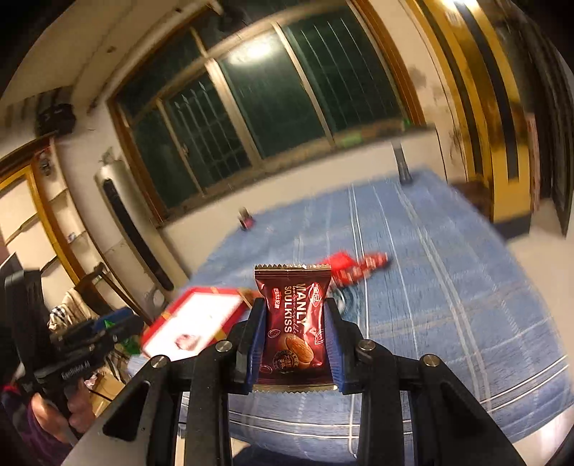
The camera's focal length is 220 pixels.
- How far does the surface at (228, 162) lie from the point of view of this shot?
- approx. 1827 mm
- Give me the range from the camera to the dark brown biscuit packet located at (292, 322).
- approx. 109 mm
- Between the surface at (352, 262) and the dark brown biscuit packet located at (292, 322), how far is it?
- approx. 377 mm
